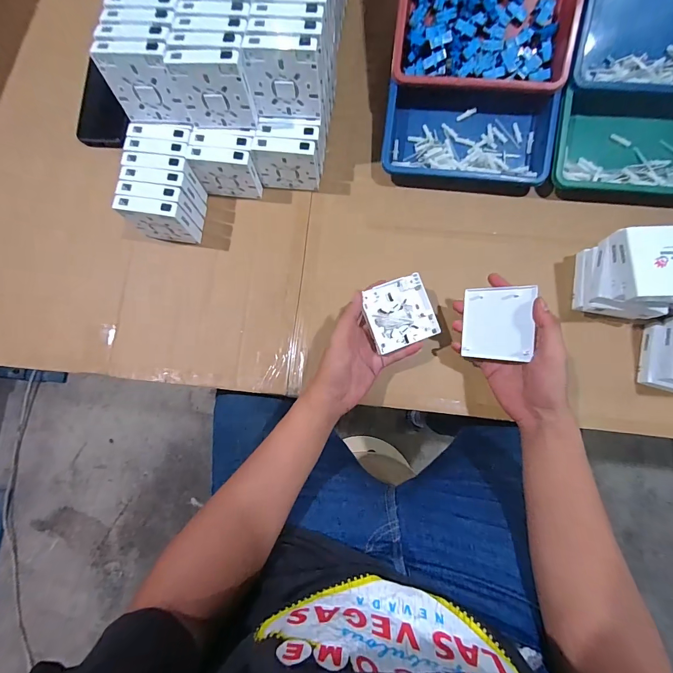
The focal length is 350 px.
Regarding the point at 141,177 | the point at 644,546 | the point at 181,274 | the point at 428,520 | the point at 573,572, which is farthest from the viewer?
the point at 644,546

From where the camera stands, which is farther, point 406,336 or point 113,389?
point 113,389

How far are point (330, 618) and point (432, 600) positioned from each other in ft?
0.33

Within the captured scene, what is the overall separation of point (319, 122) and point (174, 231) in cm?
25.7

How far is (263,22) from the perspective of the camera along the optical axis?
0.41m

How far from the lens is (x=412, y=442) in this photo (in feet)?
3.92

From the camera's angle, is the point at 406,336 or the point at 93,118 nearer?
the point at 406,336

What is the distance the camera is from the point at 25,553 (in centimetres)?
117.2

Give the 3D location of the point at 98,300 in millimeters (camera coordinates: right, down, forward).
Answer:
(-368, -56, 547)

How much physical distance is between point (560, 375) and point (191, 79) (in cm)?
53.6

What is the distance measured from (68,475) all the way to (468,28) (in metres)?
1.61

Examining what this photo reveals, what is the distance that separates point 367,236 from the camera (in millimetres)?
552

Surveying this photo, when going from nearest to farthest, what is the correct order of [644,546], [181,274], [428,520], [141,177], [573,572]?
[573,572], [428,520], [141,177], [181,274], [644,546]

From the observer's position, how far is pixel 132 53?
406 millimetres

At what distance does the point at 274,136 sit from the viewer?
47.8 cm

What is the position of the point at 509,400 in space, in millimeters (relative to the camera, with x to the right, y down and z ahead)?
(207, 77, 422)

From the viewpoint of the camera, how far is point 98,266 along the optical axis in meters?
0.55

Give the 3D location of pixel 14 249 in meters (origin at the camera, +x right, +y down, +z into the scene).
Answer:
(-0.508, -0.137, 0.556)

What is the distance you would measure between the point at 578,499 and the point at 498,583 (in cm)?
12.9

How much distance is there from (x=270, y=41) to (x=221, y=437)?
51.3 centimetres

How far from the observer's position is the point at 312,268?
537 mm

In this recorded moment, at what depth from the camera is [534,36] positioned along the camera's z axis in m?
0.49

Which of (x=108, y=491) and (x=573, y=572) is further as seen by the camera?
(x=108, y=491)
